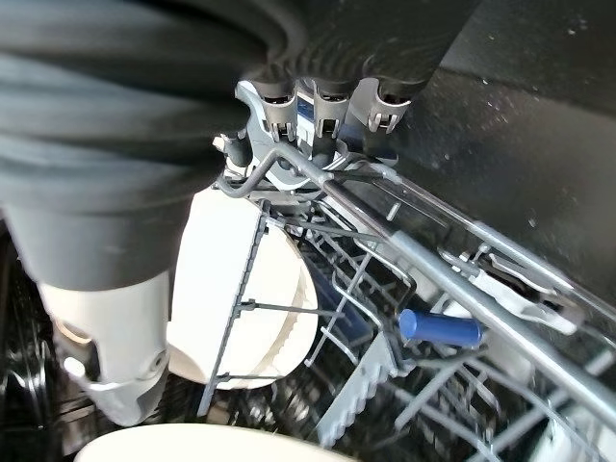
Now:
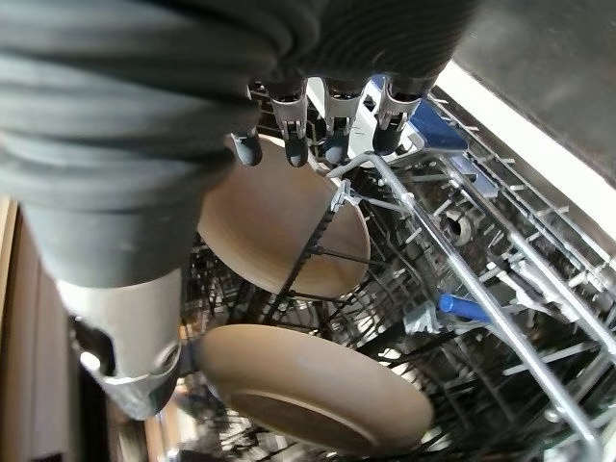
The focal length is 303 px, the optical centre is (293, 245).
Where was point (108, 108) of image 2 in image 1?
on the gripper
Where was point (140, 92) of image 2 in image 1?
on the gripper
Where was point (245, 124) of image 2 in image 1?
on the gripper
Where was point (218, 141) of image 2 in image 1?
on the gripper
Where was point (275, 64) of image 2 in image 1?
on the gripper
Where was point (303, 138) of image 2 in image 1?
moved
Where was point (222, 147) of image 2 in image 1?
on the gripper
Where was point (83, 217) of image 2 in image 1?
on the gripper
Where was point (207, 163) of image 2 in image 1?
on the gripper
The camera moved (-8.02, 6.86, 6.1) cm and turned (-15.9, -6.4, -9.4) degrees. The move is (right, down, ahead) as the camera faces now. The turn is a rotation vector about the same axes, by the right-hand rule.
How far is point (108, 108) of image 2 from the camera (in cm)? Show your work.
Same point in image 1: it moves with the camera, so can't triangulate
Depth ≈ 5.3 cm
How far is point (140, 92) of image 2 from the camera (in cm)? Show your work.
Same point in image 1: it moves with the camera, so can't triangulate
Depth ≈ 5.3 cm
